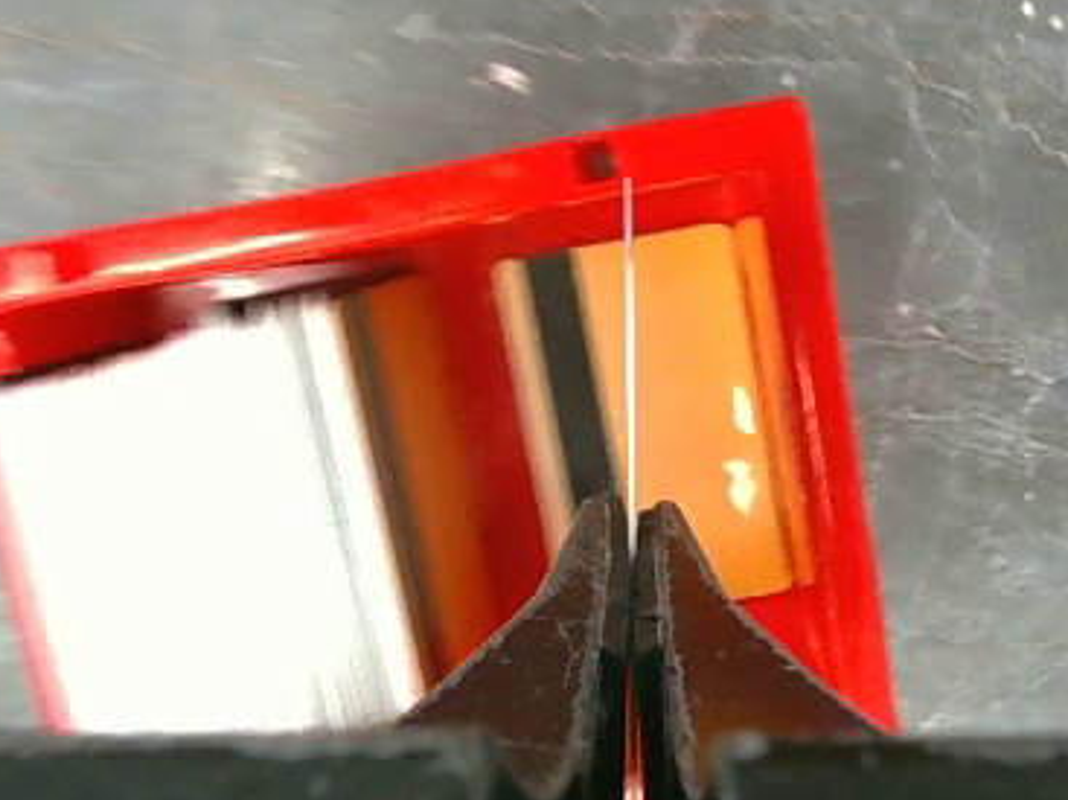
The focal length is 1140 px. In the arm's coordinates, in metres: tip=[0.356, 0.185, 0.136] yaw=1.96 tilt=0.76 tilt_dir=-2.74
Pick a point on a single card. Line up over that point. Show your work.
Single card: at (627, 344)
Where the gripper would land: (637, 410)
Offset right in the picture ~ -0.002 m
Offset up in the picture ~ 0.015 m
Picture right, in the arm's axes = (cos(yaw), sin(yaw)) = (cos(1.96), sin(1.96)) = (-0.379, 0.925)
Picture up, in the arm's axes = (-sin(yaw), cos(yaw)) = (-0.925, -0.379)
Move = offset right * picture right + offset up * picture up = -0.002 * (-0.379, 0.925) + 0.015 * (-0.925, -0.379) = (-0.013, -0.008) m
Target = tip + move = (0.356, 0.185) + (-0.013, -0.008) = (0.343, 0.177) m
Distance to move = sqrt((-0.013)**2 + (-0.008)**2) = 0.015 m
Already lined up (within 0.02 m)? 0.015 < 0.02, so yes
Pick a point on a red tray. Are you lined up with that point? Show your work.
Red tray: at (388, 213)
Where the gripper would land: (637, 410)
Offset right in the picture ~ -0.039 m
Offset up in the picture ~ 0.042 m
Picture right, in the arm's axes = (cos(yaw), sin(yaw)) = (cos(1.96), sin(1.96)) = (-0.379, 0.925)
Picture up, in the arm's axes = (-sin(yaw), cos(yaw)) = (-0.925, -0.379)
Move = offset right * picture right + offset up * picture up = -0.039 * (-0.379, 0.925) + 0.042 * (-0.925, -0.379) = (-0.024, -0.052) m
Target = tip + move = (0.356, 0.185) + (-0.024, -0.052) = (0.332, 0.133) m
Distance to move = sqrt((-0.024)**2 + (-0.052)**2) = 0.057 m
Lined up (within 0.02 m)? 0.057 >= 0.02, so no
